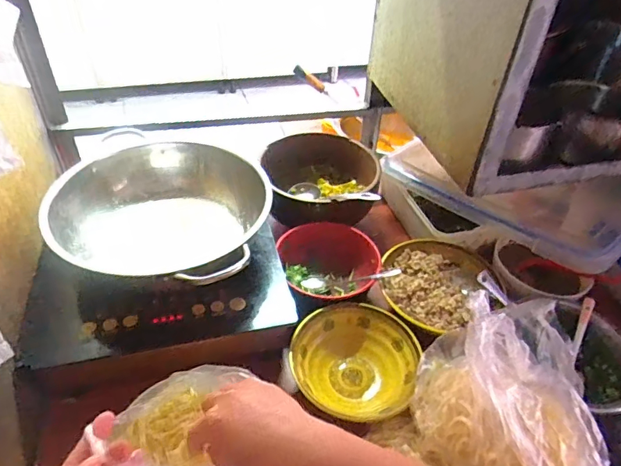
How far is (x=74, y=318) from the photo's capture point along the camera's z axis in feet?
2.169

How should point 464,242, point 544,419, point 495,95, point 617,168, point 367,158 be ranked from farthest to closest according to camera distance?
1. point 367,158
2. point 464,242
3. point 617,168
4. point 495,95
5. point 544,419

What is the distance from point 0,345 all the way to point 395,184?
707 millimetres

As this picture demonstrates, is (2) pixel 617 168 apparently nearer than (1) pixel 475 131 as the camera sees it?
No

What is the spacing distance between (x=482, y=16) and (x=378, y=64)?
0.298 metres

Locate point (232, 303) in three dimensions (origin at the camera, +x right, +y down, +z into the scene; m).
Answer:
(-0.103, 0.094, 0.603)

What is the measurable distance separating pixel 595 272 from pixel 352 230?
0.374 m

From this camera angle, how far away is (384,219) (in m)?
0.852

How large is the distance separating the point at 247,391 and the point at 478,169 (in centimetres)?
36.9

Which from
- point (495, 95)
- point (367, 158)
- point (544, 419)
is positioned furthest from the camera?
point (367, 158)

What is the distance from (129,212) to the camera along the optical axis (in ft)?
2.337

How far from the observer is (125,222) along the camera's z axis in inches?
27.10

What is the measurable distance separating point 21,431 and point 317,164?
0.627 meters

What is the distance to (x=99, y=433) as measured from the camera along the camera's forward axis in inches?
13.75

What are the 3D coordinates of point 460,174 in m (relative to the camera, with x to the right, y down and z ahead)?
(0.192, -0.075, 0.581)

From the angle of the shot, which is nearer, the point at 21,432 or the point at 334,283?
the point at 21,432

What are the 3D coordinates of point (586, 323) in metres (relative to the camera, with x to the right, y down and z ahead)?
(0.382, 0.125, 0.628)

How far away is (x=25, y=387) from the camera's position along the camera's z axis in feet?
1.753

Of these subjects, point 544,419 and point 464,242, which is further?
point 464,242

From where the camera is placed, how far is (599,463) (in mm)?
463

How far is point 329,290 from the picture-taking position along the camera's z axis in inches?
29.15

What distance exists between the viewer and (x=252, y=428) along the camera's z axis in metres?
0.357

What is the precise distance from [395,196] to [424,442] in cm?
47.6
